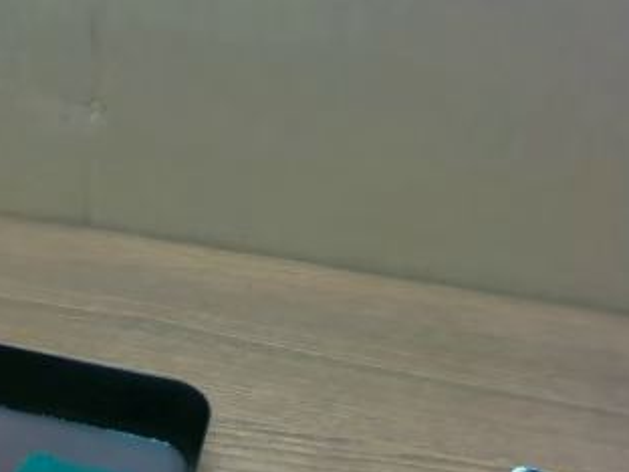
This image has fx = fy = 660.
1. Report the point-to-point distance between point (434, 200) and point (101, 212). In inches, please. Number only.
12
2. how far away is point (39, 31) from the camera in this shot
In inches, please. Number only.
21
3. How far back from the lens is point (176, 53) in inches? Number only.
22
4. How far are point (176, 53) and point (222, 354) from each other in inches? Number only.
10
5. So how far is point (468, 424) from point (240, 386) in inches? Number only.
6
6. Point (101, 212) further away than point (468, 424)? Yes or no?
Yes.
